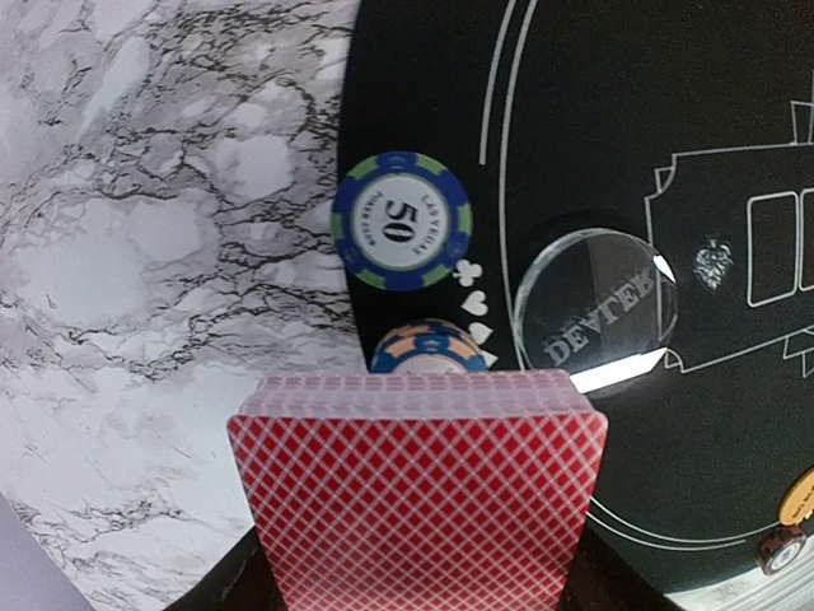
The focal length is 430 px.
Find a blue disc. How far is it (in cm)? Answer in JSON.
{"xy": [402, 210], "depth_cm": 11.7}
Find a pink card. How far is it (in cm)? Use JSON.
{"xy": [427, 493], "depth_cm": 6.7}
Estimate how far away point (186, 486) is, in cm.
17.7
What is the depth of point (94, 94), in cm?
11.9
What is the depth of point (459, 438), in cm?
6.4
